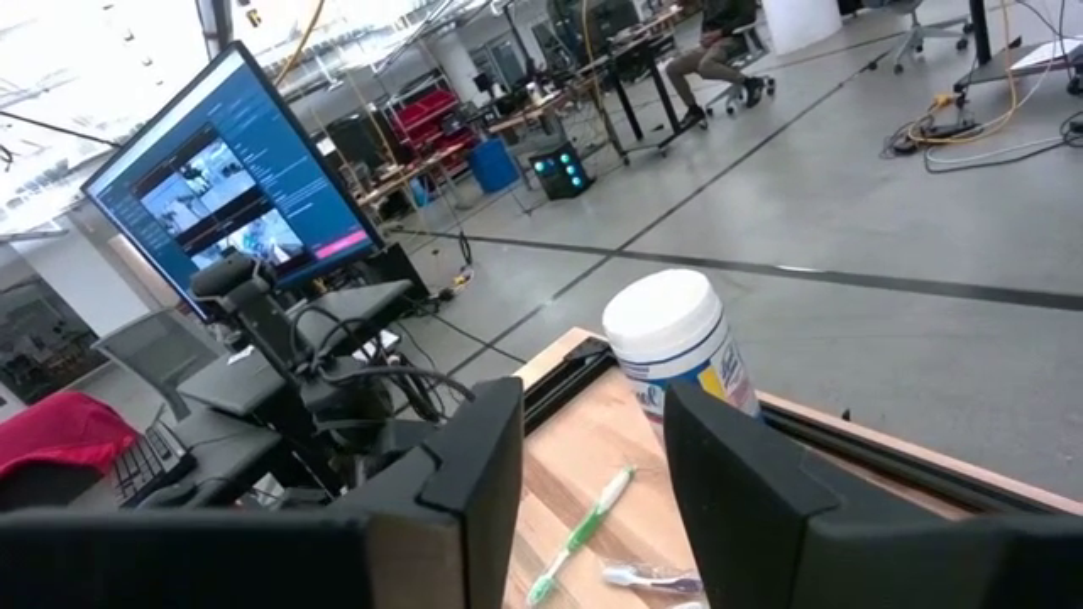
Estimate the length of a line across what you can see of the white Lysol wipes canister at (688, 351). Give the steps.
Physical size ≈ 10.0 cm
Endpoints: (627, 374), (732, 335)
Size in the image = √((732 − 627)² + (374 − 335)²) = 112 px
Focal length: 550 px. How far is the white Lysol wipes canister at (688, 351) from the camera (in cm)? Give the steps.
Distance from the camera = focal length × physical size ÷ size in the image = 550 × 10.0 ÷ 112 = 49.1 cm
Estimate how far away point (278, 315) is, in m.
0.594
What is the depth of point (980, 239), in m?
2.116
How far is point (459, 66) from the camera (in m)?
5.809
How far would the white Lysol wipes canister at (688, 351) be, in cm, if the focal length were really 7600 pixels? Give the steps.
Distance from the camera = focal length × physical size ÷ size in the image = 7600 × 10.0 ÷ 112 = 678.6 cm
